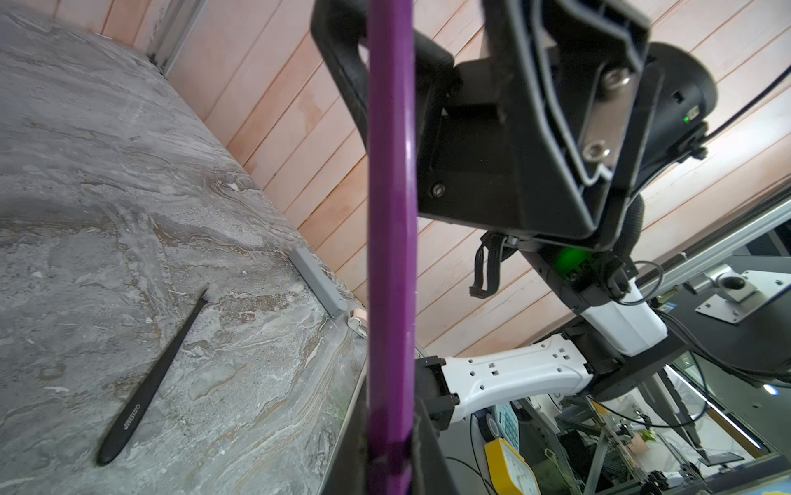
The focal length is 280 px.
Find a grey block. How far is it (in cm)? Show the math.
Position in the image: (303, 260)
Endpoints: (294, 249), (342, 314)
Size in pixels = √((342 − 294)² + (314 − 249)²) = 81 px
Actual size ≈ 14.1 cm
Depth = focal length × actual size / size in pixels = 280 × 14.1 / 81 = 48.7 cm
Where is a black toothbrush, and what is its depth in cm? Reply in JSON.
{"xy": [130, 416], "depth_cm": 22.6}
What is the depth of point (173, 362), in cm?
27.4
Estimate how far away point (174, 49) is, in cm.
57.1
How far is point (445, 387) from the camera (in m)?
0.35
